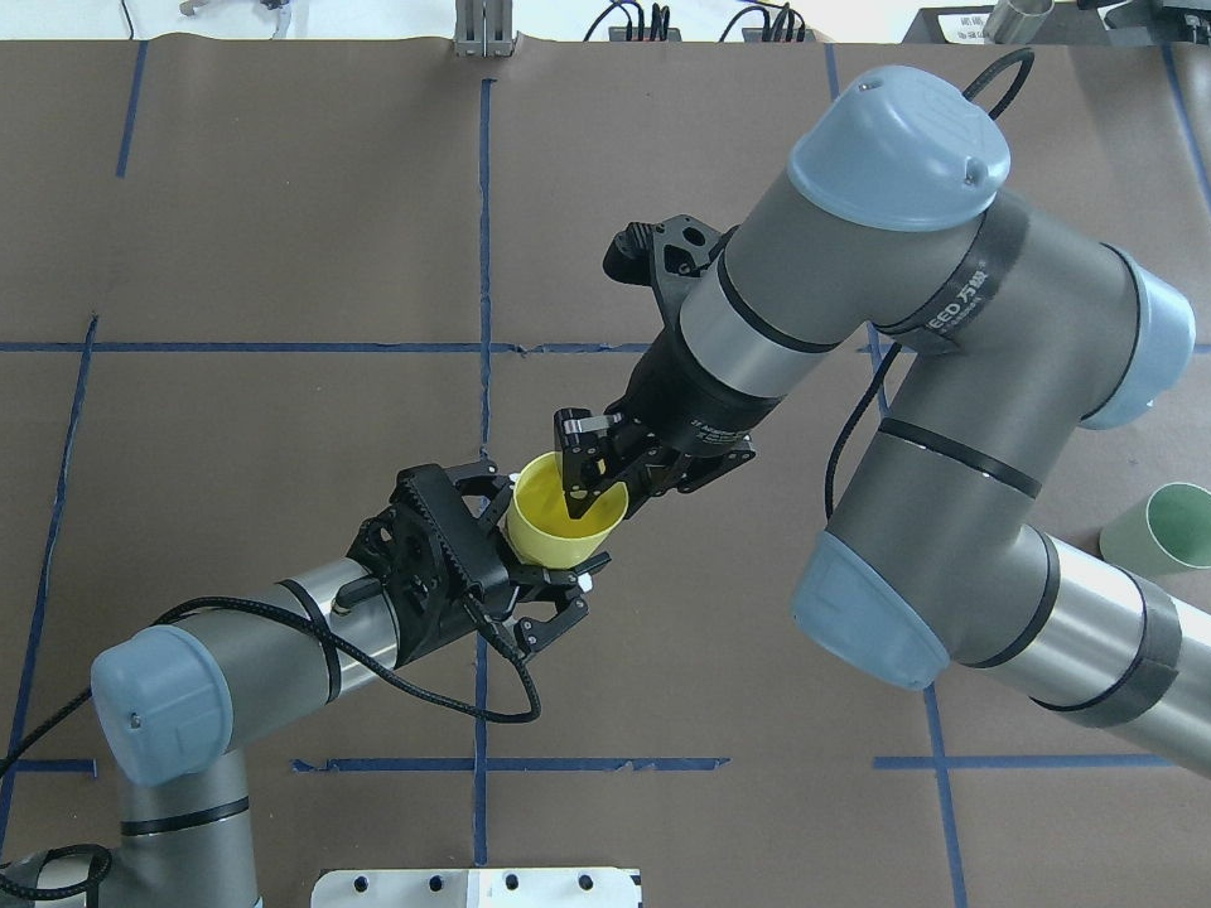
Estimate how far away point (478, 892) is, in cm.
69.2
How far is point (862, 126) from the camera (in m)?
0.350
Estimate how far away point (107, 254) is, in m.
0.933
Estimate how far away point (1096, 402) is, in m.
0.394
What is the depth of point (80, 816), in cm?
73.9
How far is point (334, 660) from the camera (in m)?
0.480
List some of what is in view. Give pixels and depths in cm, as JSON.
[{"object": "metal cup", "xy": [1008, 20], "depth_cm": 108.3}, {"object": "aluminium frame post", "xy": [482, 28], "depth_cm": 99.0}, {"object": "green plastic cup", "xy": [1183, 525], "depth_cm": 80.1}]
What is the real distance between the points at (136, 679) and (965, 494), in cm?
39.4
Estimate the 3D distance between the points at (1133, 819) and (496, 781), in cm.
53.9
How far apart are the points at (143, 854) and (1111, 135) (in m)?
1.174
